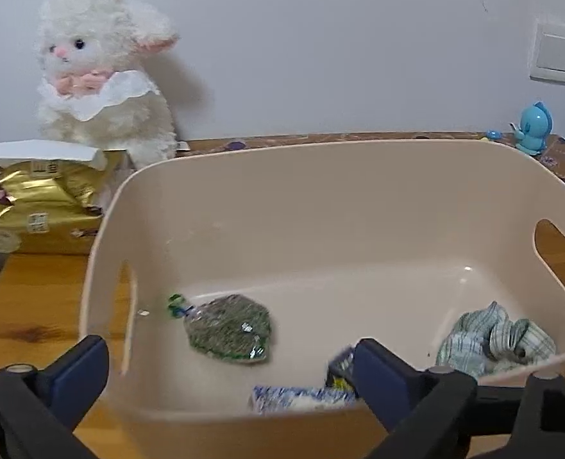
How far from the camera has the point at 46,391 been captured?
0.097 m

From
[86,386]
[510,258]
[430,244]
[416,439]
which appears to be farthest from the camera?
[430,244]

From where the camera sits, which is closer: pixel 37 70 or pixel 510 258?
pixel 510 258

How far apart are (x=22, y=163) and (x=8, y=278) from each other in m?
0.111

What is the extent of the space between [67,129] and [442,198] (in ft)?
1.195

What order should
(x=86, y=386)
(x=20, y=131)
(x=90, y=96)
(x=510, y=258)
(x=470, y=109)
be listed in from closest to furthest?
(x=86, y=386), (x=510, y=258), (x=90, y=96), (x=20, y=131), (x=470, y=109)

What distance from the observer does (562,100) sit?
0.638 metres

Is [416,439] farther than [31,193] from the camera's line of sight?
No

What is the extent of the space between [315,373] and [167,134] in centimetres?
33.7

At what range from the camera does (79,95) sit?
440 mm

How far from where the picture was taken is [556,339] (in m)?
0.288

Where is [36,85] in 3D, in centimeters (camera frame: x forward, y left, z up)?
(53.8, 31.2, 18.7)

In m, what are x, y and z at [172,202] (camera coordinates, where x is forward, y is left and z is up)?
(0.324, 0.076, 0.018)

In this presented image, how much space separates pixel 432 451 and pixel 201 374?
25.7cm

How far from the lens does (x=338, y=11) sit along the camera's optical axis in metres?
0.540

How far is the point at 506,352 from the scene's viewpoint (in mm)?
287

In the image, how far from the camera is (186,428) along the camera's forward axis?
0.159 m

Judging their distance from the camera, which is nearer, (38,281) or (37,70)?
(38,281)

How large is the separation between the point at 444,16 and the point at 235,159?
408 millimetres

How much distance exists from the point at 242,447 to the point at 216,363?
14.7 cm

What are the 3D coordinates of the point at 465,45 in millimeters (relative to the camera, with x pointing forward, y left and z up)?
(579, -251, 244)

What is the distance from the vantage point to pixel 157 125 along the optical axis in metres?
0.500

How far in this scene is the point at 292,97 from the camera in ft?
1.969
